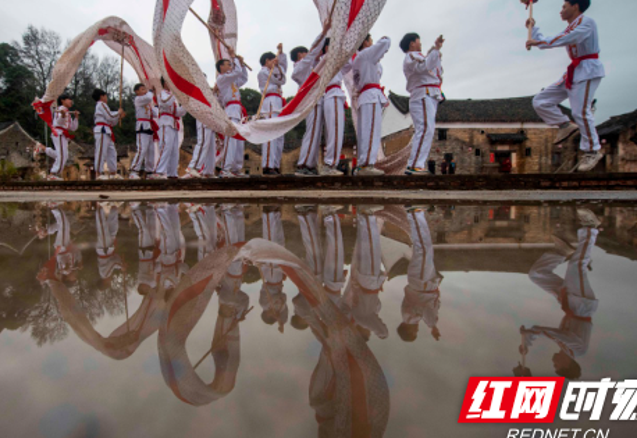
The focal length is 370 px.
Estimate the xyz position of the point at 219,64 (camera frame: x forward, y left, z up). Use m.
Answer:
(5.79, 1.67, 2.57)

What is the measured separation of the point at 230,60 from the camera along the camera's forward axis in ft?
18.4

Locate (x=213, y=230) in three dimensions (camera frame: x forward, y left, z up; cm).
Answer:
(180, 53, -5)

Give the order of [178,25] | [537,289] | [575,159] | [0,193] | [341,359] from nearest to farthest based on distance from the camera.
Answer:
[341,359] → [537,289] → [178,25] → [0,193] → [575,159]

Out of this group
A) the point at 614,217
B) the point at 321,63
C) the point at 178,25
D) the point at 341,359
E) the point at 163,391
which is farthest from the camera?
the point at 321,63

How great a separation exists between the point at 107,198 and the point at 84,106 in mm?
42277

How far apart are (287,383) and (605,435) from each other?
360mm

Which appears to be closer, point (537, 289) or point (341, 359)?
point (341, 359)

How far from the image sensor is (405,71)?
18.5 ft

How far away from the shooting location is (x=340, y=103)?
585cm

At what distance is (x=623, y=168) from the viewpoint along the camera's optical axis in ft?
67.1

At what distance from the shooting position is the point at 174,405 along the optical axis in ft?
1.44

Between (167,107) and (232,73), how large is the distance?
2724 millimetres

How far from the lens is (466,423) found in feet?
1.51

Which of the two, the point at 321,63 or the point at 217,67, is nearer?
the point at 321,63

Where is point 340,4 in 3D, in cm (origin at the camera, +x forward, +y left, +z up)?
(339, -19, 205)

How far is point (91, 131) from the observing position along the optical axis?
36.8 m

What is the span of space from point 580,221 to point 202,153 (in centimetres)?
707

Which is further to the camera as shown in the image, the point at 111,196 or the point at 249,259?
the point at 111,196

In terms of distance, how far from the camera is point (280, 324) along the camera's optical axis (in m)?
0.69

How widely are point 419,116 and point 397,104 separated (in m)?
24.3

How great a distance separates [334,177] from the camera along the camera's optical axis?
4908mm

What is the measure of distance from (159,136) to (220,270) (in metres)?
7.87
